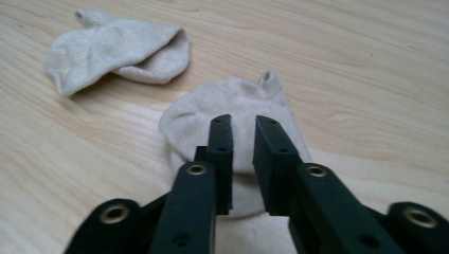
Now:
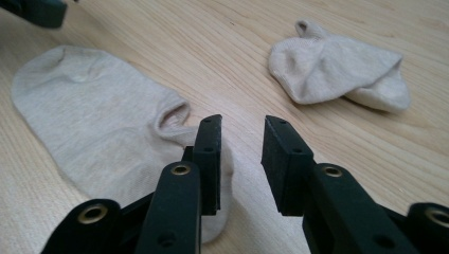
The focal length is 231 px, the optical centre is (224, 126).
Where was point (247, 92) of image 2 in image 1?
[18, 97]
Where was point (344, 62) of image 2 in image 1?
[120, 45]
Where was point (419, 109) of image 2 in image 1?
[203, 74]
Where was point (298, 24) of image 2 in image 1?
[77, 15]
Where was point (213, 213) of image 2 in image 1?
on the gripper
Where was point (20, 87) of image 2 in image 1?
out of view
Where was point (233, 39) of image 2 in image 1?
[17, 43]
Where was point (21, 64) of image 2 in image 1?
out of view
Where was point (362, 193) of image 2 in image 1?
on the gripper
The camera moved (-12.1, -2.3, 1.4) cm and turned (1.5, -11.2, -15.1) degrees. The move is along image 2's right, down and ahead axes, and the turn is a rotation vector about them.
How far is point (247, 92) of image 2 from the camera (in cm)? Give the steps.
In image 1: (18, 97)
Lens distortion: small
Corrected for the turn = (18, 97) rotated by (-1.5, 11.2, 15.1) degrees = (99, 66)
Disparity in x = 99 - 247 = -148 px
Pixels from centre = 99 - 224 = -125 px
Depth = (focal length * move right - pixels from centre * move ahead) / disparity = (231 * (-12.1) - (-125) * 1.4) / (-148) = (-2795.1 - (-175)) / (-148) = -2620.1 / (-148) = 17.7 cm
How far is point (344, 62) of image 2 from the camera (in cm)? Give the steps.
In image 1: (120, 45)
Lens distortion: small
Corrected for the turn = (120, 45) rotated by (-1.5, 11.2, 15.1) degrees = (192, 39)
Disparity in x = 192 - 344 = -152 px
Pixels from centre = 192 - 224 = -32 px
Depth = (focal length * move right - pixels from centre * move ahead) / disparity = (231 * (-12.1) - (-32) * 1.4) / (-152) = (-2795.1 - (-44.8)) / (-152) = -2750.3 / (-152) = 18.1 cm
